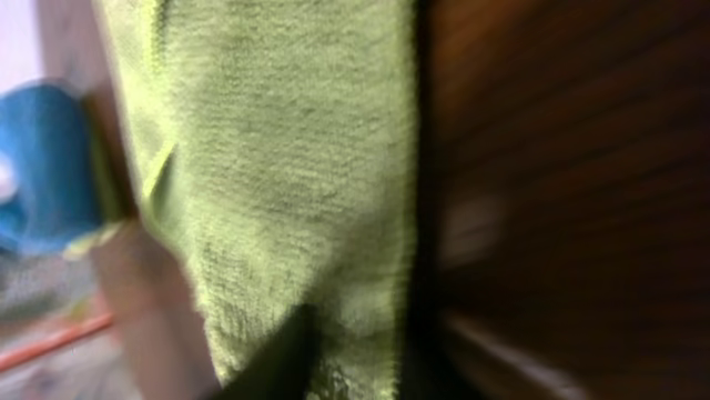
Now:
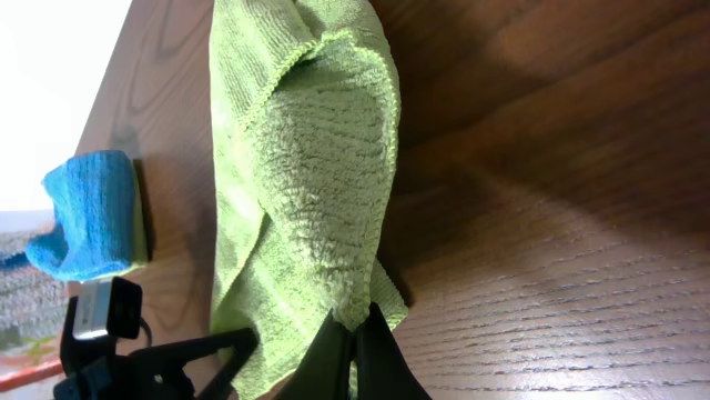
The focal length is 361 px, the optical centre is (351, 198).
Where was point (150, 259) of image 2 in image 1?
[128, 214]
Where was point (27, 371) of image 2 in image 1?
[74, 328]
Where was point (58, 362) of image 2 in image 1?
[103, 317]
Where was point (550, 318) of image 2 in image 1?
out of view
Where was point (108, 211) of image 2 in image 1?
[56, 161]
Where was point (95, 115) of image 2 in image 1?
[44, 47]
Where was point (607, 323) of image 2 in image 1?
out of view
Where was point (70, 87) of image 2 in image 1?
[1, 13]
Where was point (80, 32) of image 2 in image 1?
out of view
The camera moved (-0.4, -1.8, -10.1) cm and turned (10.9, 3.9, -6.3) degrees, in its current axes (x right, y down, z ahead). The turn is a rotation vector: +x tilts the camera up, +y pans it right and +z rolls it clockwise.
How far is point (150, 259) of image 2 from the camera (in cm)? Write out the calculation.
Same point in image 1: (128, 214)
Lens distortion: small
Corrected for the turn = (128, 214) rotated by (-10.9, -3.9, 6.3) degrees = (83, 258)
Disparity in x = 83 − 150 = -67 px
Pixels from centre = 83 − 351 = -268 px
Depth = (focal length × move right − pixels from centre × move ahead) / disparity = (361 × (-0.4) − (-268) × (-10.1)) / (-67) = (-144.4 − 2706.8) / (-67) = -2851.2 / (-67) = 42.6 cm
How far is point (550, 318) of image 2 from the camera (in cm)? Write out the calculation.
Same point in image 1: out of view, so can't triangulate
Estimated depth ≈ 12.9 cm
